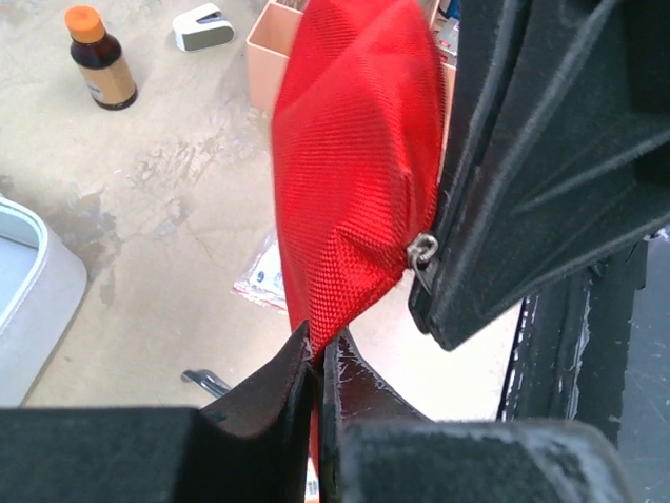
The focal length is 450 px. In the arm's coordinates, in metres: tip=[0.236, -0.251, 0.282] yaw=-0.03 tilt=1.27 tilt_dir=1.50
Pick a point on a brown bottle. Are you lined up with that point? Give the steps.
Brown bottle: at (95, 50)
Going straight down, the gripper lands at: (325, 330)
Gap right in the image ~ -0.205 m
Gap up in the image ~ 0.308 m
Image right, in the arm's axes = (cos(yaw), sin(yaw)) = (cos(-0.03), sin(-0.03)) = (1.000, -0.030)
Image up, in the arm's axes = (-sin(yaw), cos(yaw)) = (0.030, 1.000)
Move = gap right * image right + gap up * image up = -0.205 * (1.000, -0.030) + 0.308 * (0.030, 1.000) = (-0.196, 0.314) m
New position = tip + move = (0.236, -0.251) + (-0.196, 0.314) = (0.040, 0.063) m
Distance to move = sqrt((-0.196)**2 + 0.314**2) = 0.370 m
Lined up (within 0.02 m)? 0.370 >= 0.02, so no
